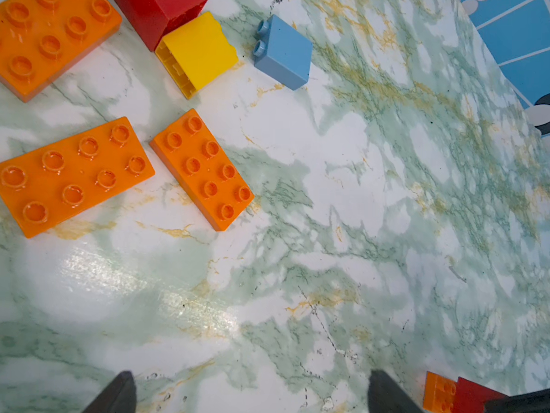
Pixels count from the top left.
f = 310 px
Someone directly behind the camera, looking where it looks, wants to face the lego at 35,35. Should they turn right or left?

left

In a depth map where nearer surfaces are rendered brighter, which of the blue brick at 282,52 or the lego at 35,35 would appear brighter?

the lego

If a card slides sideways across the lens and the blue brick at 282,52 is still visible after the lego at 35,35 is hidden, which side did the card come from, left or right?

left

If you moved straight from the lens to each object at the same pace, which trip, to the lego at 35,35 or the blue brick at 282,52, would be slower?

the blue brick

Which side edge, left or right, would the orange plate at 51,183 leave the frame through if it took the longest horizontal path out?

right

